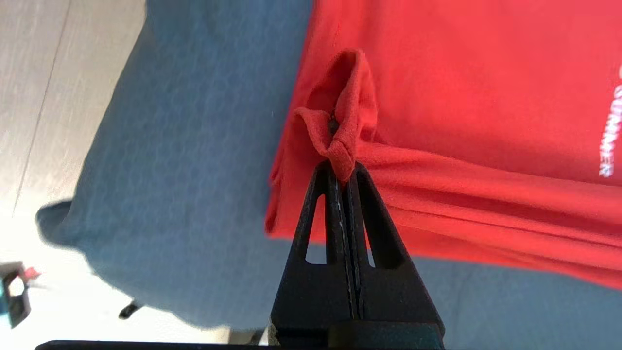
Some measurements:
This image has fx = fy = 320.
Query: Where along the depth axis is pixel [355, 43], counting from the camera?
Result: 14.6 centimeters
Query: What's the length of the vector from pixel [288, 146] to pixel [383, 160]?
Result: 4.4 centimeters
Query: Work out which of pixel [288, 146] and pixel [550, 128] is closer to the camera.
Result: pixel [288, 146]
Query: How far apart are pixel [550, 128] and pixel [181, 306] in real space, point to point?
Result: 24.8 centimeters
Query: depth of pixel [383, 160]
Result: 14.4 centimeters
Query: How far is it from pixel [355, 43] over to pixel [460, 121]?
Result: 7.1 centimeters
